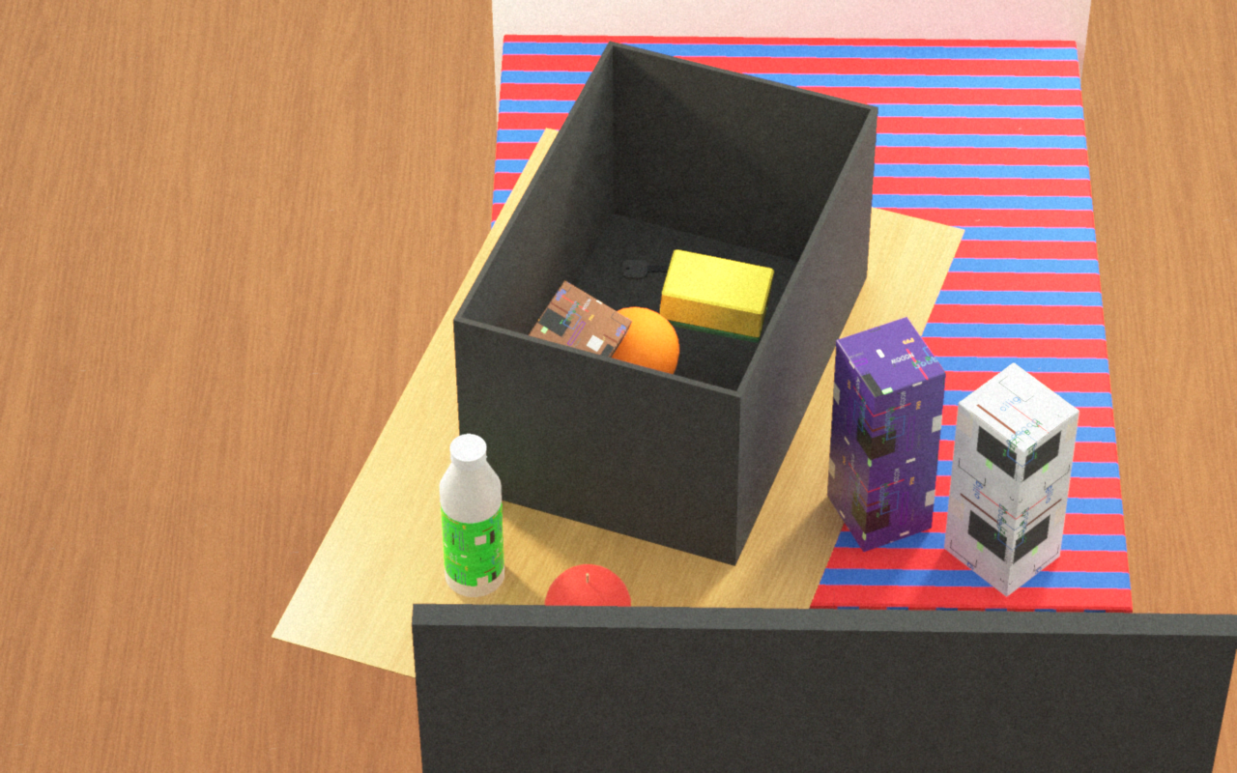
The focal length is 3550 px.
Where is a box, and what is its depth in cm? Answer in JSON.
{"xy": [1010, 478], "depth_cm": 300.4}
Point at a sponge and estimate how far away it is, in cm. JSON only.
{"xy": [716, 296], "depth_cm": 317.9}
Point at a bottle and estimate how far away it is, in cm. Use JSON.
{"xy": [472, 520], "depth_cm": 303.2}
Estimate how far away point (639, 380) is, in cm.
299.9
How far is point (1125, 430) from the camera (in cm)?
422.8
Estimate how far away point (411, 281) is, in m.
4.400
